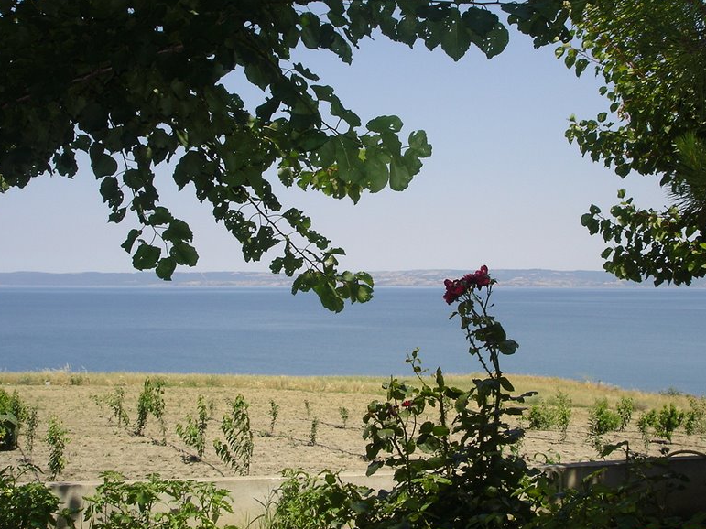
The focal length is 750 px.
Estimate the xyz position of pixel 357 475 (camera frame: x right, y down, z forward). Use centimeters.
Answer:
(4, 152, 544)

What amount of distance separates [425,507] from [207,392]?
12.1 m

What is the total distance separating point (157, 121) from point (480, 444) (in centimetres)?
228

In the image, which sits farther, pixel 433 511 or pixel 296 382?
pixel 296 382

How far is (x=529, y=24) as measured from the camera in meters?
2.19

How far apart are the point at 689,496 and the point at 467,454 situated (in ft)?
9.92

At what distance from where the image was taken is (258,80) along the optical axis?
218 cm

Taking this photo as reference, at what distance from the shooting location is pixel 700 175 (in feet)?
15.1

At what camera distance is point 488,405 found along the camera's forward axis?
384 centimetres

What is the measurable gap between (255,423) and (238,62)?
8495 millimetres

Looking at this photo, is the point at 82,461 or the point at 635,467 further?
the point at 82,461

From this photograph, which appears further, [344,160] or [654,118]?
[654,118]

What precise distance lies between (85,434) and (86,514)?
4.75 m

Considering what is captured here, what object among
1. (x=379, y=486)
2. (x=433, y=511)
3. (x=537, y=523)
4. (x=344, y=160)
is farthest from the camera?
(x=379, y=486)

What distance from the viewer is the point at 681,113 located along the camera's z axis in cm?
649

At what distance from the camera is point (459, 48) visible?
222 cm

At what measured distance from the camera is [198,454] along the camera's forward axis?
25.5 ft

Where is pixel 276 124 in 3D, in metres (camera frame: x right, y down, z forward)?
(-0.31, -0.57, 3.09)

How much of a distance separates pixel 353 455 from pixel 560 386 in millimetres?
14579

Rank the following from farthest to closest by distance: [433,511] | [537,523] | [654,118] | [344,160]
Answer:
[654,118] > [433,511] > [537,523] > [344,160]

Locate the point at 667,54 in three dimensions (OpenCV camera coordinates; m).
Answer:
(1.57, -1.05, 3.65)

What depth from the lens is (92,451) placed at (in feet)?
25.9

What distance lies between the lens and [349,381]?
22023mm
